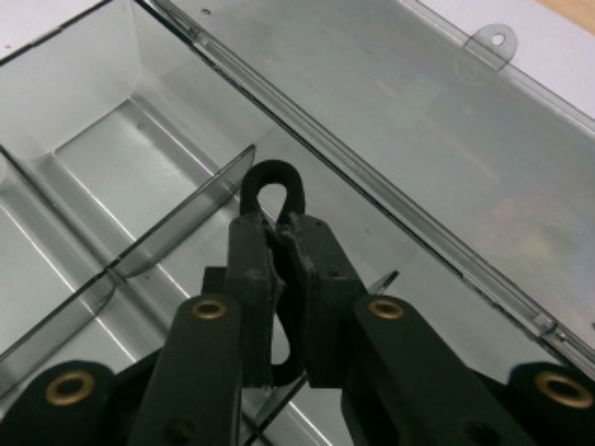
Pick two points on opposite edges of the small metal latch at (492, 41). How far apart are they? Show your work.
Real span: about 1.9 cm
Edges: (477, 32), (511, 54)
Apparent span = sqrt((511 - 477)^2 + (54 - 32)^2) = 40 px
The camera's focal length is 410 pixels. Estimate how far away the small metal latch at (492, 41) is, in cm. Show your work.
Distance = focal length * real span / apparent span = 410 * 1.9 / 40 = 19.5 cm
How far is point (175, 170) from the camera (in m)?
0.154
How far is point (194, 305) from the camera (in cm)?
7.1
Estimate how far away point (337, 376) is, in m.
0.077
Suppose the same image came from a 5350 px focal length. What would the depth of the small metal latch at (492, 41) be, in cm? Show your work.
Distance = focal length * real span / apparent span = 5350 * 1.9 / 40 = 254.1 cm
